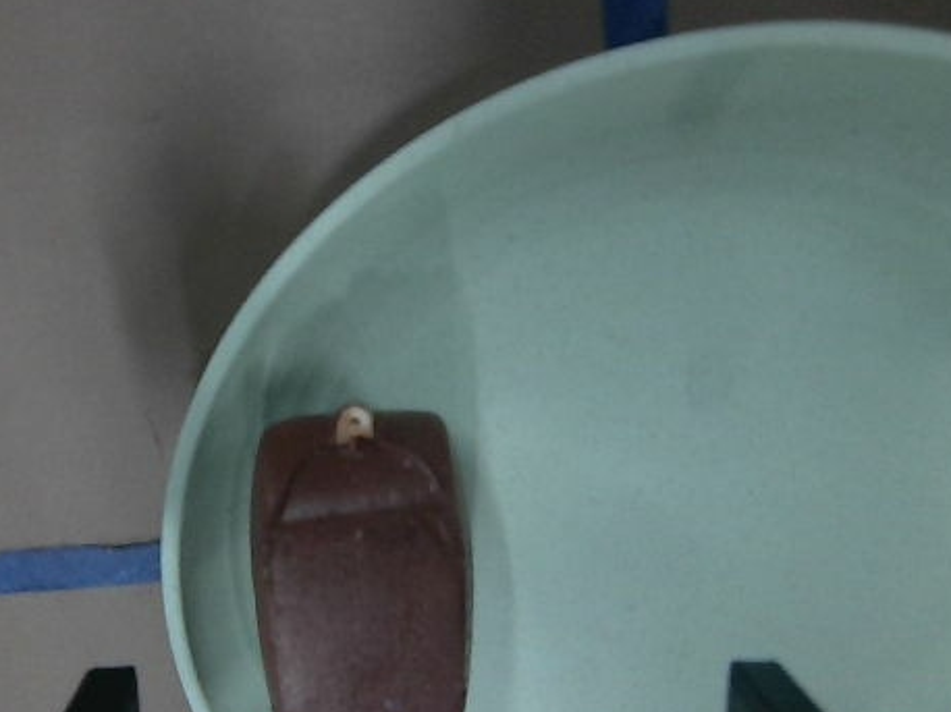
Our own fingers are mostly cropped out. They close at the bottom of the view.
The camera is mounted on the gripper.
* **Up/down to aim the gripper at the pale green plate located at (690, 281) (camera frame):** up
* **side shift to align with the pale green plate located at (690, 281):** right by 4.7 cm
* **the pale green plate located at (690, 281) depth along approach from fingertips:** 1.4 cm
